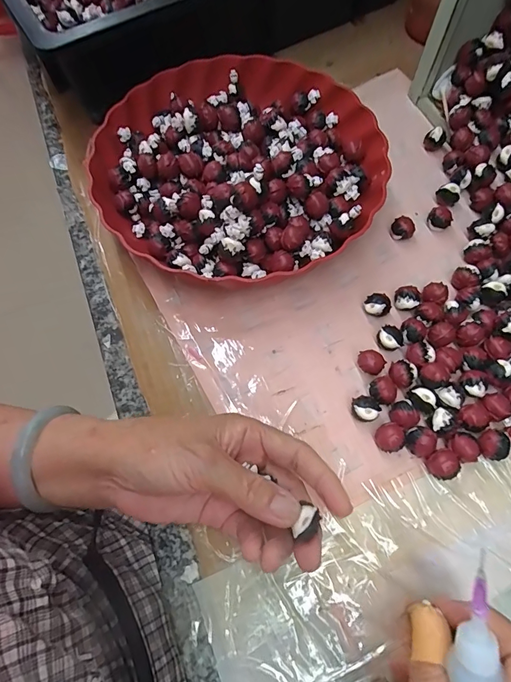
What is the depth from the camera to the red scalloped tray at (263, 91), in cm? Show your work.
Edges: (85, 166), (392, 168)
Actual size across the line of sight ≈ 27.2 cm
Size in pixels = √((392 − 85)² + (168 − 166)²) = 307 px
Focal length ≈ 390 px
Distance = focal length × actual size / size in pixels = 390 × 27.2 / 307 = 34.6 cm
